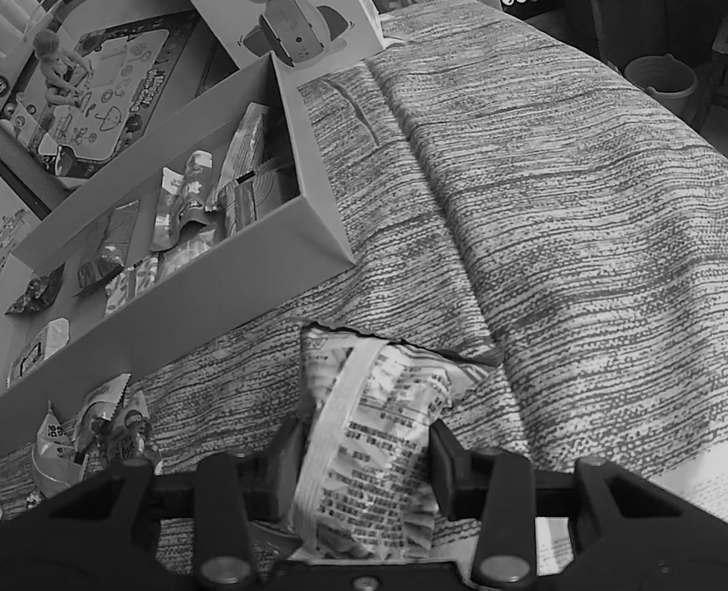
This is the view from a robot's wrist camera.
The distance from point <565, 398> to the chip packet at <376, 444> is 8.8 centimetres.
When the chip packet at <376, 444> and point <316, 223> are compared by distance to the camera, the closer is the chip packet at <376, 444>.
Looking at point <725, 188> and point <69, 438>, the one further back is point <69, 438>.
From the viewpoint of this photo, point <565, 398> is 16.9 centimetres away.
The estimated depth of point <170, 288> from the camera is 24.2 centimetres.
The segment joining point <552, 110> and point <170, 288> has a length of 26.6 centimetres.
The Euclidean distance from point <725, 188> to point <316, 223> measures 23.5 centimetres.
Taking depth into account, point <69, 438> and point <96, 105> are 38.6 centimetres apart.
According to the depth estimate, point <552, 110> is 28.8 centimetres from the camera.
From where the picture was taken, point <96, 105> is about 46.5 centimetres away.
